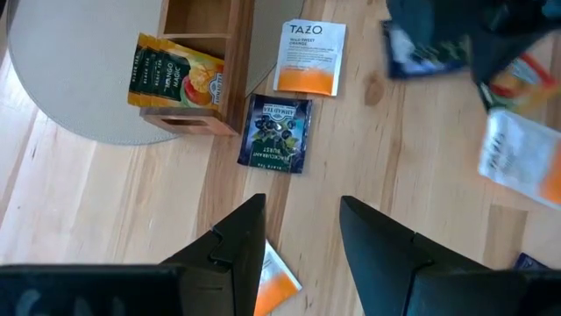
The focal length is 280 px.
the wooden tray at (235, 70) distance from point (208, 77) (cm): 2.8
point (266, 244) distance from point (207, 178) (cm): 9.2
point (187, 237) distance from point (99, 150) (cm): 14.5
point (335, 183) distance from point (145, 128) (cm): 21.5
sensor-to-point (99, 150) distance (cm): 31.9
point (266, 244) camera depth (cm): 27.2
estimated depth of the wooden tray at (235, 70) (cm): 27.5
estimated depth of point (207, 178) (cm): 29.6
